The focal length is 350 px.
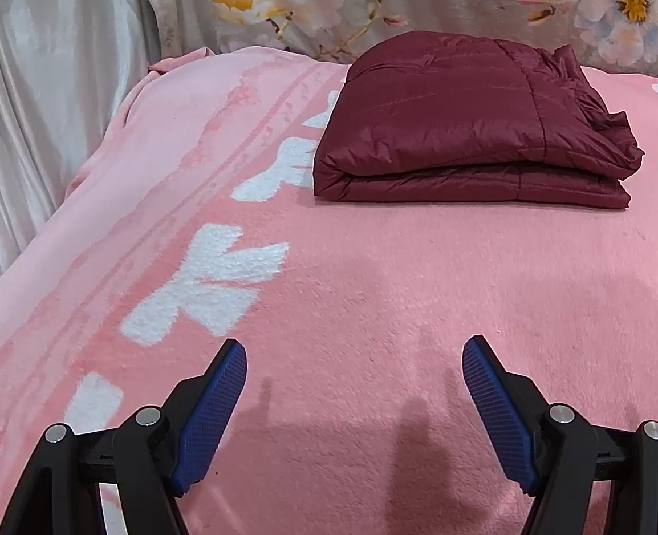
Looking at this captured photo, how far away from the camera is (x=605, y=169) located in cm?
19.1

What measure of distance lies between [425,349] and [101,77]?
65.9 centimetres

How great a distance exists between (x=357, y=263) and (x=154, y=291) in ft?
0.459

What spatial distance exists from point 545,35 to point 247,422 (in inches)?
26.88

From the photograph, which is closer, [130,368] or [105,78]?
[130,368]

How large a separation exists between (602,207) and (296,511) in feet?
0.907

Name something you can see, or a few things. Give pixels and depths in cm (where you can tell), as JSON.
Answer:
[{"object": "white curtain", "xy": [40, 71]}, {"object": "pink blanket", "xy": [411, 282], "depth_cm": 19.2}, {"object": "dark red jacket", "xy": [474, 128], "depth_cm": 21.7}]

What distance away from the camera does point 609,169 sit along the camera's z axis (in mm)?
190

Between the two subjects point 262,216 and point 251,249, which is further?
point 262,216

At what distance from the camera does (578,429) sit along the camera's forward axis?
6.0 centimetres

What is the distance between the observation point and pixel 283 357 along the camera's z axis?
0.169 metres

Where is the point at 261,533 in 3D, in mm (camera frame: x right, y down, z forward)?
(-28, 102, 105)

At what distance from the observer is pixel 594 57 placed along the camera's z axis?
16.56 inches

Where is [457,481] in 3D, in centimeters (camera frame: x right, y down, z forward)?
(4.7, 8.2, 11.1)

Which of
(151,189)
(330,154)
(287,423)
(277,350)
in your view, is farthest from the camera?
(151,189)

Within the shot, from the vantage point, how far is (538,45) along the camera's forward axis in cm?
44.9

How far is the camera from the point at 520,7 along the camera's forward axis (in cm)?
39.8

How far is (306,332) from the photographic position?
0.586 ft
